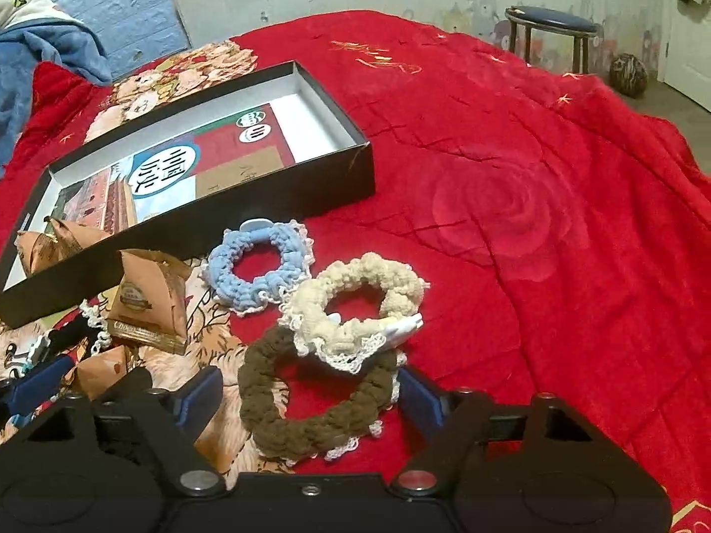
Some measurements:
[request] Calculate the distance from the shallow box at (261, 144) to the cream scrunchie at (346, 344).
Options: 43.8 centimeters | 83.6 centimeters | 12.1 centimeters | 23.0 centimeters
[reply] 23.0 centimeters
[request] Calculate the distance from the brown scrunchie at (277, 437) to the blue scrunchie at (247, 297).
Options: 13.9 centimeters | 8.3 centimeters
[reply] 8.3 centimeters
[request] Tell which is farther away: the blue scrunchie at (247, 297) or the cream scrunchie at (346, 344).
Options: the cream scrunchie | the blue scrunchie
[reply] the blue scrunchie
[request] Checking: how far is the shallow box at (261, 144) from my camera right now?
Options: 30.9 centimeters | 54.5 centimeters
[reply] 30.9 centimeters
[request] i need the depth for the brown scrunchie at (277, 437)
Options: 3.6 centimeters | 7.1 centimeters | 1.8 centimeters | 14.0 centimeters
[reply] 14.0 centimeters
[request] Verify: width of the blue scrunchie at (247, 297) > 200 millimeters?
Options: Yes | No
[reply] No
